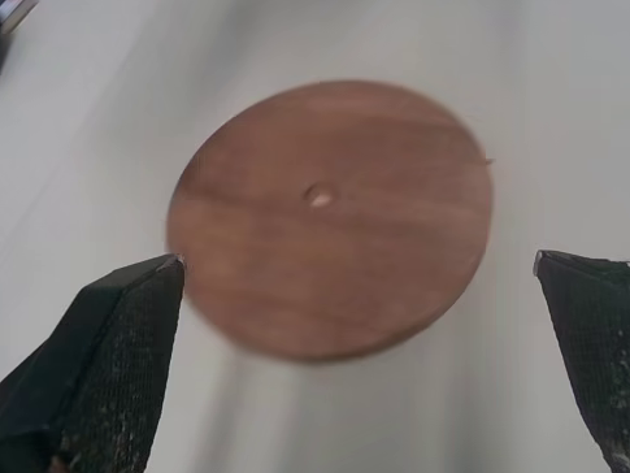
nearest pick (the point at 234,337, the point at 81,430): The point at 81,430
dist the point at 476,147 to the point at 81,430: 19.4 centimetres
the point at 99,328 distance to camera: 6.9 centimetres
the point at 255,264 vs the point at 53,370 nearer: The point at 53,370
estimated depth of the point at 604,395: 8.0 centimetres
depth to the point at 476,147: 21.8 centimetres
